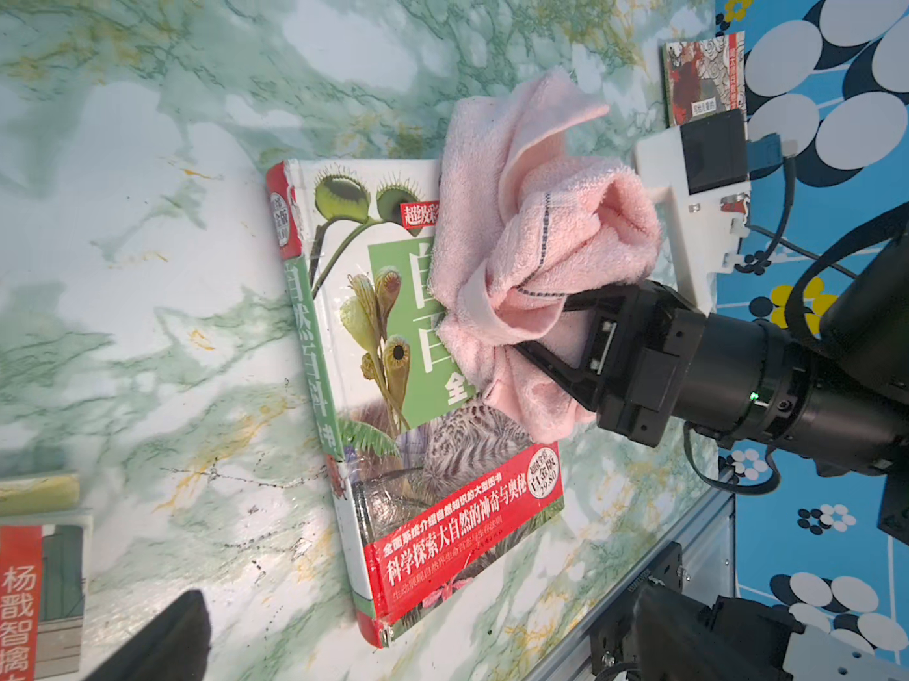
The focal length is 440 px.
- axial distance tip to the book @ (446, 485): 154 millimeters
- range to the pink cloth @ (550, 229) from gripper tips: 177 millimeters
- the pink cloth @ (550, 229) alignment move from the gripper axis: right 67 millimeters, then up 48 millimeters
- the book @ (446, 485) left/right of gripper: right
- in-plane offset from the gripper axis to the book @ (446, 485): right 22 millimeters, then down 101 millimeters
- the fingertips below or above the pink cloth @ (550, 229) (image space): below
